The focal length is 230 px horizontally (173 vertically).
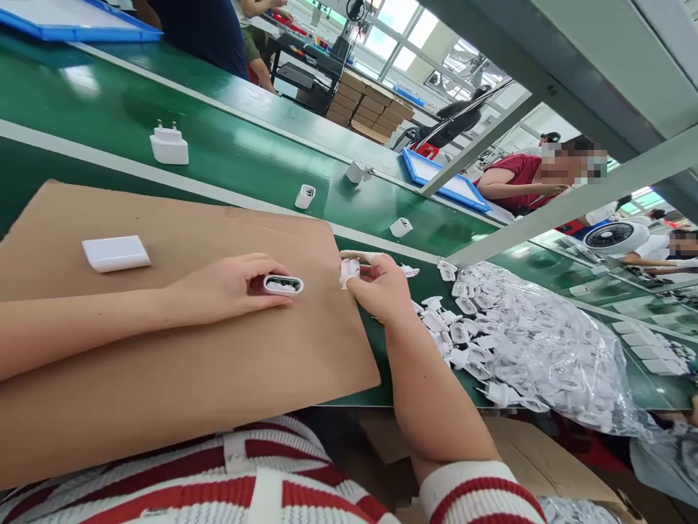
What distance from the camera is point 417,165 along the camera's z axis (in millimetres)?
956

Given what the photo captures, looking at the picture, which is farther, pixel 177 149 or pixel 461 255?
pixel 461 255

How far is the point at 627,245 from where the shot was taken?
4.528ft

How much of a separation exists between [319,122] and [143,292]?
103.2cm

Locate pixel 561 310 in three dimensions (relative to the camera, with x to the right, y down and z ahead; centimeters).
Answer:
(50.7, 15.3, 54.1)

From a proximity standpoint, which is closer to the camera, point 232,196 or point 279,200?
point 232,196

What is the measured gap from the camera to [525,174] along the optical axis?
3.903ft

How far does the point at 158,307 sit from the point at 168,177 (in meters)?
0.313

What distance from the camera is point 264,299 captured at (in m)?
0.262

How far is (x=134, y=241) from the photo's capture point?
25.6 centimetres

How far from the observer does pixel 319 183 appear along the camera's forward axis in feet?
1.922

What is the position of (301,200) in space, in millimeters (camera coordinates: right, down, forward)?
(-96, -165, 464)

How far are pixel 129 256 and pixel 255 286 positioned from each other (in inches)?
5.30

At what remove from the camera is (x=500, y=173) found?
1173 mm

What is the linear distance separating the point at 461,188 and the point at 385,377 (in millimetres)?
1271

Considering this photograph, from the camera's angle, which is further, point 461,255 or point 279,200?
point 461,255

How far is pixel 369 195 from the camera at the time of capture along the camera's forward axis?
0.695 meters

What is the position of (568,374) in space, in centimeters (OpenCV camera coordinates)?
(38.0, 25.8, 39.2)

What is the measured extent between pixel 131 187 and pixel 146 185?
2.0 centimetres

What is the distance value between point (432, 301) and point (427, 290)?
8.7cm

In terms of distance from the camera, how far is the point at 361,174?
656 mm
